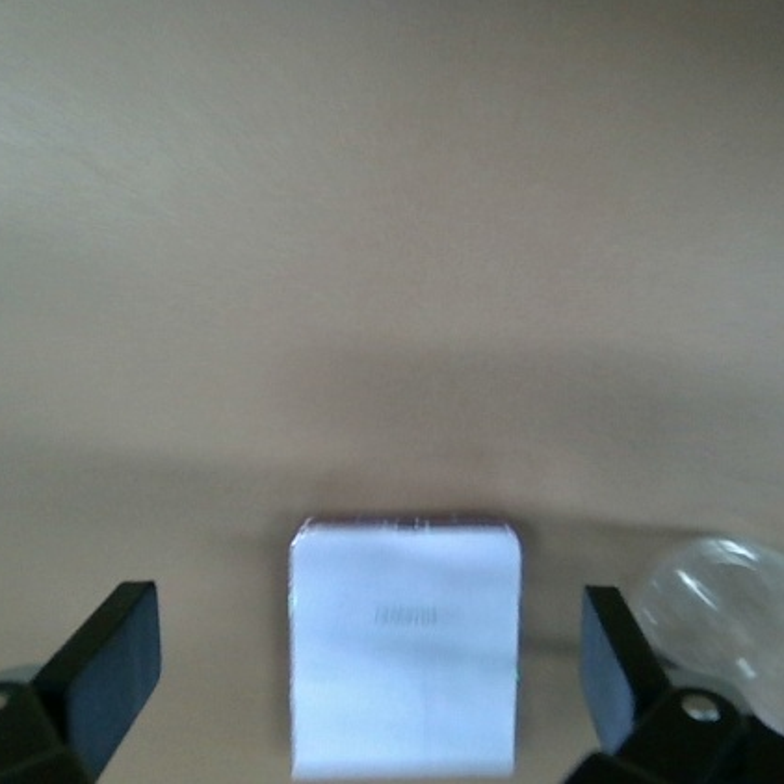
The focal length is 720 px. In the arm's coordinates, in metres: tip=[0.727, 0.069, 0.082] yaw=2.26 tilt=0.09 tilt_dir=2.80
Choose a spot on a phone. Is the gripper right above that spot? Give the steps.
Phone: at (407, 666)
Spot straight below the gripper: (371, 498)
Gap right in the picture ≈ 0.011 m
Gap up in the picture ≈ -0.053 m
Picture right, in the arm's axes = (cos(yaw), sin(yaw)) = (cos(2.26), sin(2.26)) = (-0.636, 0.772)
Picture up, in the arm's axes = (-sin(yaw), cos(yaw)) = (-0.772, -0.636)
Move = gap right × picture right + gap up × picture up = 0.011 × (-0.636, 0.772) + (-0.053) × (-0.772, -0.636) = (0.034, 0.042) m
New position = tip + move = (0.727, 0.069) + (0.034, 0.042) = (0.761, 0.111) m
Distance to move = √(0.034² + 0.042²) = 0.054 m
Lined up (within 0.02 m)? 0.054 ≥ 0.02, so no
